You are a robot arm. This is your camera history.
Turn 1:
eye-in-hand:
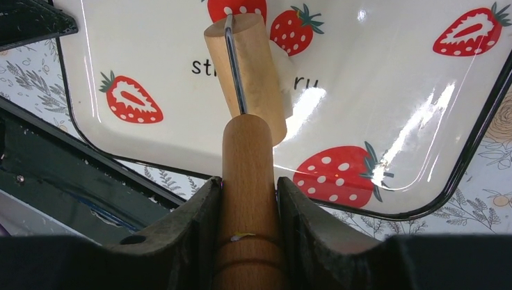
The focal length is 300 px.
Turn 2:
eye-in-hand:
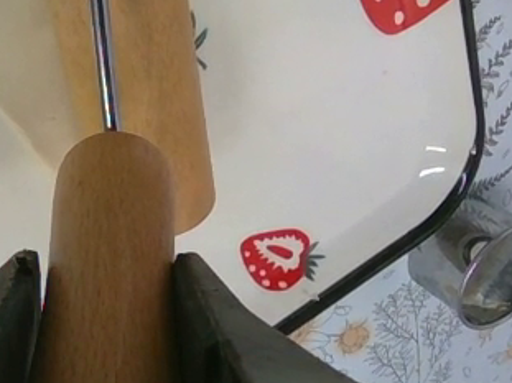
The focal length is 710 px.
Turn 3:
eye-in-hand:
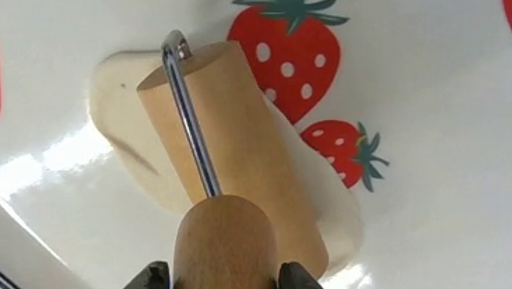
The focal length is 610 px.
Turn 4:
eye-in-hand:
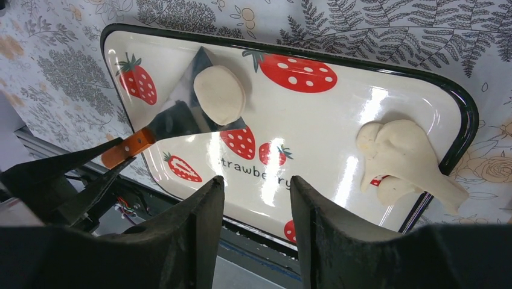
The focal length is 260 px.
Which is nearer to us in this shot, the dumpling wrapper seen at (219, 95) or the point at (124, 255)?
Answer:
the point at (124, 255)
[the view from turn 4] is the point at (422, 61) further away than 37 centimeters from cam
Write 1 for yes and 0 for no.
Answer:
0
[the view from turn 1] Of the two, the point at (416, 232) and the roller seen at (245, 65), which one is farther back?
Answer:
the point at (416, 232)
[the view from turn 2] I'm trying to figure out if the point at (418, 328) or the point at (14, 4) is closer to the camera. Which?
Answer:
the point at (14, 4)
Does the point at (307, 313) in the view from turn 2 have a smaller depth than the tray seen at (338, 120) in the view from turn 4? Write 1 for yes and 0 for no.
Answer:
0
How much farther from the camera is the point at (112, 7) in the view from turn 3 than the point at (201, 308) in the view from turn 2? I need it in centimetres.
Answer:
12.7 centimeters
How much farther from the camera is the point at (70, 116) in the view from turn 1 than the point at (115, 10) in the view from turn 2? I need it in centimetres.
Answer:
11.6 centimeters
